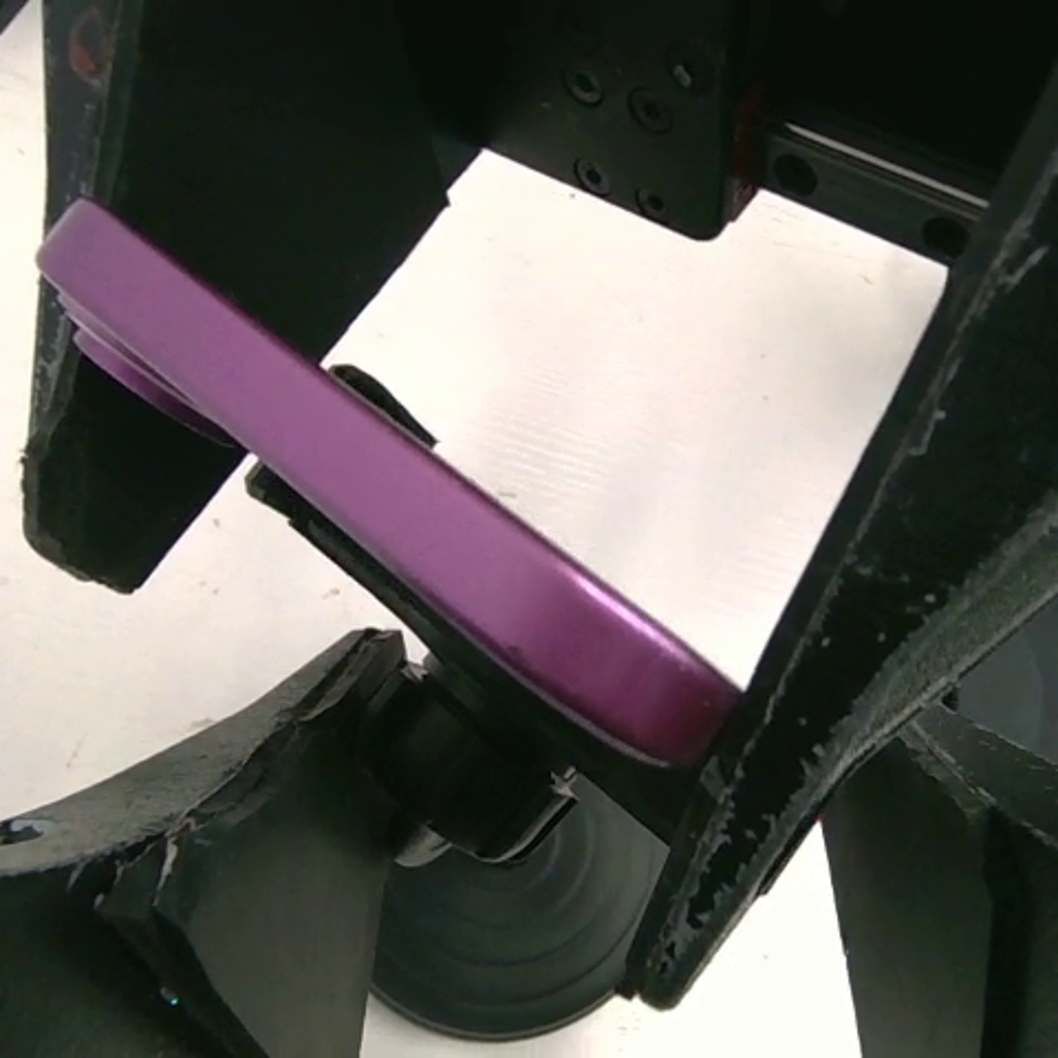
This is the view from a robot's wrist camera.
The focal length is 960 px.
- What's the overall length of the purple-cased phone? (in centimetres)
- 6.6 centimetres.
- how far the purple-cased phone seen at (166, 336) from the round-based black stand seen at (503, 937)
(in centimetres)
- 25.8 centimetres.
